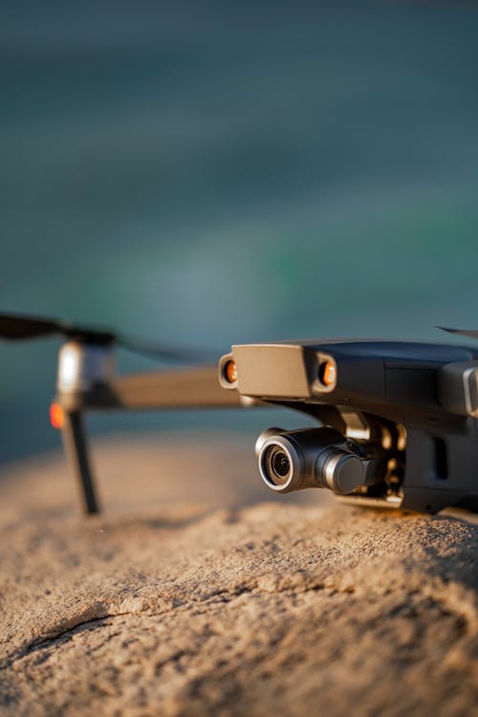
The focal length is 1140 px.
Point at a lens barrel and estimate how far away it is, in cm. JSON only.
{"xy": [310, 461], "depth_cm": 42.2}
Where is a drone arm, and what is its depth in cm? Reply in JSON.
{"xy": [173, 391], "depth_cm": 58.6}
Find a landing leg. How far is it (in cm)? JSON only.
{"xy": [79, 459], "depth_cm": 64.4}
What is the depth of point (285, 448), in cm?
42.0
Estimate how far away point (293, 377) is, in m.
0.410
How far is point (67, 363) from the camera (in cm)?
64.6
